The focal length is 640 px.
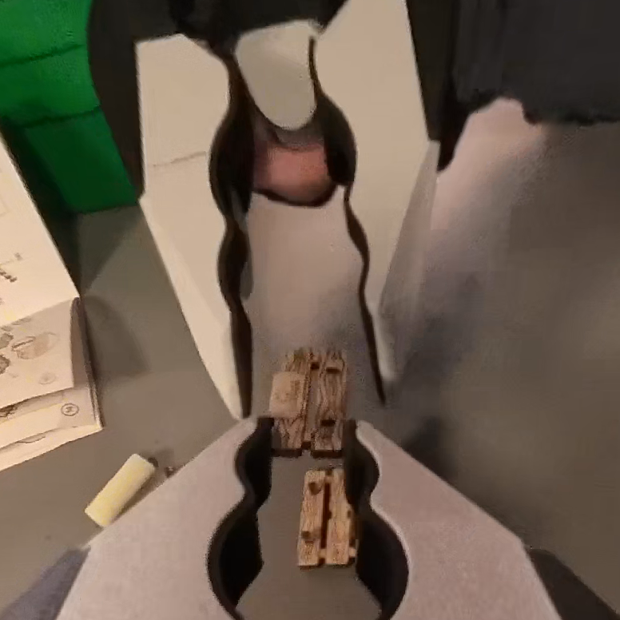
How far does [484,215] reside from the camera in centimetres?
29.7

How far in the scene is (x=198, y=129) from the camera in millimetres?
187

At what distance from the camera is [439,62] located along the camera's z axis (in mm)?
184

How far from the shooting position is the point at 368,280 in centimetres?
16.9

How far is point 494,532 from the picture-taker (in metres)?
0.09

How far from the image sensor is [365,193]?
177 millimetres

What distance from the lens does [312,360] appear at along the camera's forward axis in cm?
16.5

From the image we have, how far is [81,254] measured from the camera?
34.4cm

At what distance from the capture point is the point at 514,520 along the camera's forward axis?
0.596ft

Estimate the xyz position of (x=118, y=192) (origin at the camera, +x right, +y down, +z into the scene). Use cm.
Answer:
(-9.8, -5.3, 36.1)

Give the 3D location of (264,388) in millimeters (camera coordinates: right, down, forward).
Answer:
(-18, 32, 247)
